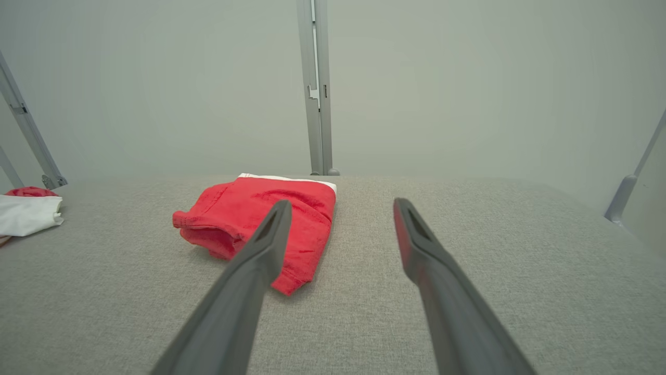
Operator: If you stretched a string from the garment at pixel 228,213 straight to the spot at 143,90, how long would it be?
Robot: 75.6 centimeters
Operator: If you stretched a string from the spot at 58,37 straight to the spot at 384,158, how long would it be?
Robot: 106.1 centimeters
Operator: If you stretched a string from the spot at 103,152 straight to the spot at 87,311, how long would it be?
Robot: 89.1 centimeters
